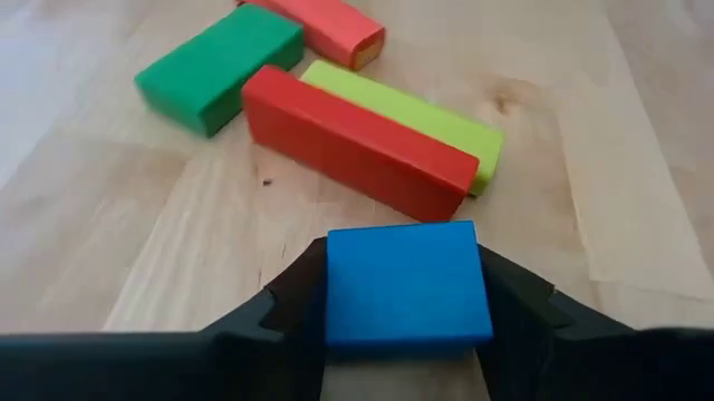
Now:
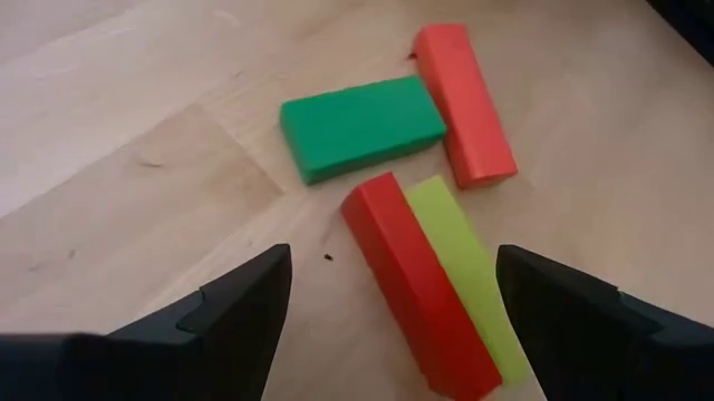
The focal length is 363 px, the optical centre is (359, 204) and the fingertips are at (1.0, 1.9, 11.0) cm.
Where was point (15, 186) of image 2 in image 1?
out of view
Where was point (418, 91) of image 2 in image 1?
[260, 13]
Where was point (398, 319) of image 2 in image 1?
[366, 191]
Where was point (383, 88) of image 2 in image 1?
[225, 24]
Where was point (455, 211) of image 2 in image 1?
[361, 79]
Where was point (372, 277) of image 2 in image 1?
[321, 177]
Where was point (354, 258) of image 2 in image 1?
[293, 171]
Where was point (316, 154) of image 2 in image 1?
[193, 96]
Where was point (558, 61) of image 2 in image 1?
out of view
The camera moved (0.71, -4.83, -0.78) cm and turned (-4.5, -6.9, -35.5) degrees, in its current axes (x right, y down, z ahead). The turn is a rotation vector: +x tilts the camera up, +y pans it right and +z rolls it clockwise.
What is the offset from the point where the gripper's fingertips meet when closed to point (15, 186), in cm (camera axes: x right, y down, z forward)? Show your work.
Same point in image 1: out of view, so can't triangulate
Depth by eye: about 11.1 cm
Right of the camera: about -10.7 cm
Down from the camera: about -0.5 cm
From the fingertips = (right, down, depth) - fingertips = (-10.7, -0.5, 11.1) - (1.0, 1.9, 11.0) = (-11.7, -2.4, 0.1) cm
Between the fingers? no
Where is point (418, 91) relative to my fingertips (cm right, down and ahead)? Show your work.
Same point in image 1: (260, 13)
Lens distortion: small
Corrected for the turn = (260, 13) rotated by (4.5, 6.9, 35.5) degrees = (442, -33)
Disparity in y = -33 - 91 = -124 px
Pixels from centre = -33 - 204 = -237 px
Depth = (focal length * move down - pixels from centre * move ahead) / disparity = (363 * (-4.83) - (-237) * (-0.78)) / (-124) = (-1753.29 - 184.86) / (-124) = -1938.15 / (-124) = 15.6 cm
Right of the camera = (x - centre x) * depth / focal length = (418 - 359) * 15.6 / 363 = 2.5 cm
Down from the camera = (y - centre y) * depth / focal length = (91 - 204) * 15.6 / 363 = -4.9 cm
From the fingertips = (right, down, depth) - fingertips = (2.5, -4.9, 15.6) - (1.0, 1.9, 11.0) = (1.5, -6.8, 4.6) cm
Between the fingers? no
